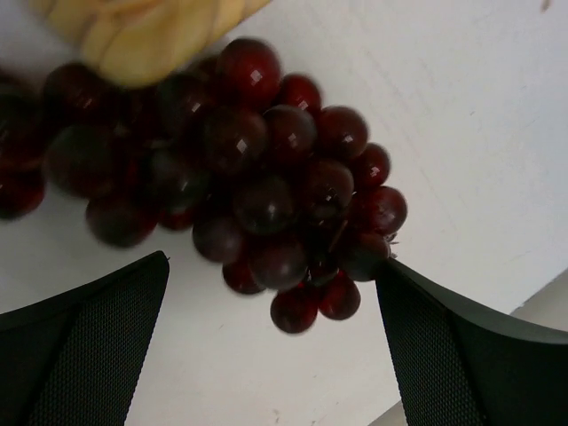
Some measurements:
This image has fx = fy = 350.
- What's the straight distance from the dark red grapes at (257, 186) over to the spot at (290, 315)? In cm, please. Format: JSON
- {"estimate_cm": 6.7}
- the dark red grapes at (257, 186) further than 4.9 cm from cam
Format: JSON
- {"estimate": true}
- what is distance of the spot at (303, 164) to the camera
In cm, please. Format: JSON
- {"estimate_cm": 11.5}
